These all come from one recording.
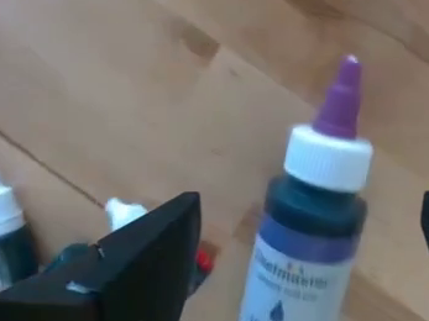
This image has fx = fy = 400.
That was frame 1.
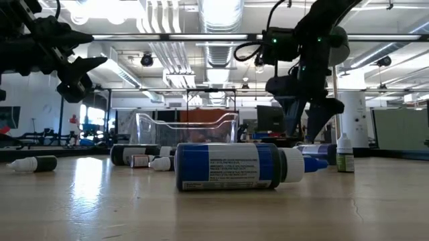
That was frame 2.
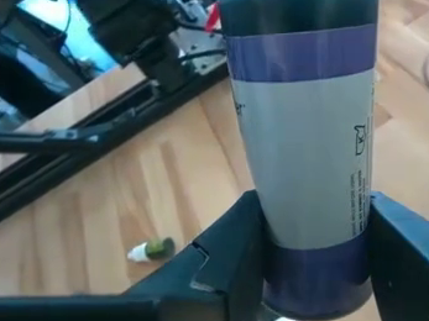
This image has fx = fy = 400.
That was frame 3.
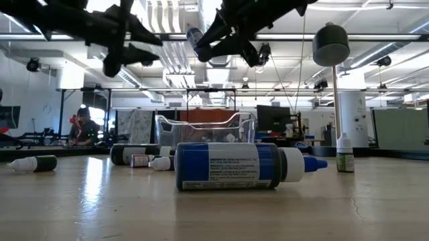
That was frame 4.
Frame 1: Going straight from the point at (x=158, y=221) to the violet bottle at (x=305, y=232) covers 5.6 cm.
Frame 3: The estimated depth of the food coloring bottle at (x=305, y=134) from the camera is 8.0 cm.
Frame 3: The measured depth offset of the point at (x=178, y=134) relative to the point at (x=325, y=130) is 42.6 cm.
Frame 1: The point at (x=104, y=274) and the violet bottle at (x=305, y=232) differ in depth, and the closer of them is the point at (x=104, y=274).
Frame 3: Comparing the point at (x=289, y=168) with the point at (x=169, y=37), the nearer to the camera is the point at (x=289, y=168).
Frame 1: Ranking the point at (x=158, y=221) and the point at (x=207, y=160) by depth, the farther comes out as the point at (x=207, y=160).
